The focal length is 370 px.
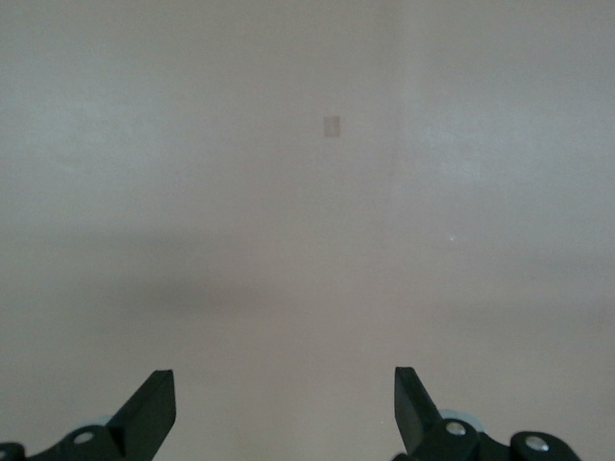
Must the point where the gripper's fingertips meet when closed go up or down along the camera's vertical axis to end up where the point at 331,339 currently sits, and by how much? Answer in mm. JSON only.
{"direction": "down", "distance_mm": 103}

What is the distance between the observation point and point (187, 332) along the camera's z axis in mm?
584

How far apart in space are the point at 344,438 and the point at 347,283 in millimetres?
263

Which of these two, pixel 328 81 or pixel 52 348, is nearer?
pixel 328 81

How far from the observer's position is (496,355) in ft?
1.926

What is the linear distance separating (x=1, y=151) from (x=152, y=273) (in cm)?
28.1

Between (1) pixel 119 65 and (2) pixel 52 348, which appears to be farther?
(2) pixel 52 348

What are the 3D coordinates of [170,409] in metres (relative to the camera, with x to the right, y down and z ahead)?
(-0.056, 0.070, 0.148)

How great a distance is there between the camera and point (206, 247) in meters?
0.565

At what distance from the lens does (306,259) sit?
0.567m

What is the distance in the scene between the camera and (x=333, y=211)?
0.557 m

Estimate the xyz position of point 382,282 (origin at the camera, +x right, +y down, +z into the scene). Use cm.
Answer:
(11.1, 7.4, 57.2)

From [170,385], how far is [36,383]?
616mm

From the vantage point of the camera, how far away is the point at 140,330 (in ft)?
1.913

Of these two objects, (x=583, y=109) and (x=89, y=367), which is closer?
(x=583, y=109)

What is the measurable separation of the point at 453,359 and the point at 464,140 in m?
0.339

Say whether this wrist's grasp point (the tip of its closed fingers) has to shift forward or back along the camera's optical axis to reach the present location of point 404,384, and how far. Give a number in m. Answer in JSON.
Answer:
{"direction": "back", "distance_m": 0.030}

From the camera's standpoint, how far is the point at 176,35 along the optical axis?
1.710 feet

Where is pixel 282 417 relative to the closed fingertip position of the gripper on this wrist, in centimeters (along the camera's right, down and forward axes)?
(-3.6, 23.6, 44.0)

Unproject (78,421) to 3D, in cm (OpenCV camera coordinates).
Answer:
(-38.0, 30.5, 60.4)

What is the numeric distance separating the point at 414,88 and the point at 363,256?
25.5cm

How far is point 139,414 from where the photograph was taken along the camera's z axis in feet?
0.393

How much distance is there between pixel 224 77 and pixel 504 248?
1.591 feet

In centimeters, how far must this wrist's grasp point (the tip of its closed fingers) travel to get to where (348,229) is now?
40.8

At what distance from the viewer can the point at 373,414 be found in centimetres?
60.3
